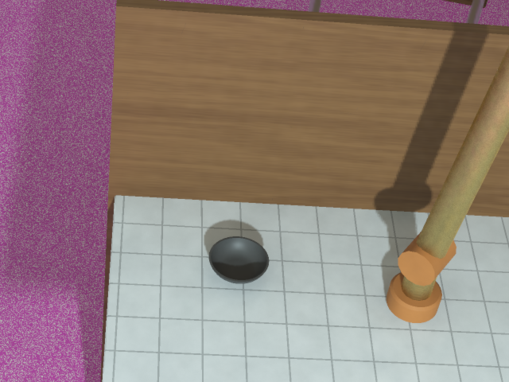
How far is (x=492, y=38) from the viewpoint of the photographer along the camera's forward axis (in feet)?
5.311

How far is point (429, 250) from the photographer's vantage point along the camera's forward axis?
63.20 inches

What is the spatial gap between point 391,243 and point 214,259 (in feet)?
0.922

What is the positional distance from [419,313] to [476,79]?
340 millimetres

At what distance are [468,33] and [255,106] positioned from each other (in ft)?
1.035

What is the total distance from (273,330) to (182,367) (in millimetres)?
145

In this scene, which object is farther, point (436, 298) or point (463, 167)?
point (436, 298)

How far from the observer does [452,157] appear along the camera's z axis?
177.5 centimetres

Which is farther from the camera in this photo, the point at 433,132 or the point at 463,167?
the point at 433,132

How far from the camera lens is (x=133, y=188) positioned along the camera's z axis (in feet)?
5.895

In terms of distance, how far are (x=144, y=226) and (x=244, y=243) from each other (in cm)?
15.4

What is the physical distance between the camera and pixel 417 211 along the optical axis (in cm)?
185.5

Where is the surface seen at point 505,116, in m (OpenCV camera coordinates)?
(0.300, -0.089, 1.413)

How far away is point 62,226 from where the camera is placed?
9.657 ft

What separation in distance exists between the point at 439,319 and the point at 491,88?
0.428m

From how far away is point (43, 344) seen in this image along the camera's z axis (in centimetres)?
268.0

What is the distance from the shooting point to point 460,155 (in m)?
1.487

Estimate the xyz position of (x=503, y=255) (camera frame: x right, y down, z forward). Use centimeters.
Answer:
(38.2, 9.8, 181.2)

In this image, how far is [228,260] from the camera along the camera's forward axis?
173.3 centimetres

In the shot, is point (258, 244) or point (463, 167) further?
point (258, 244)

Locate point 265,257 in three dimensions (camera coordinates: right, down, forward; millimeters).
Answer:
(16, 97, 1722)
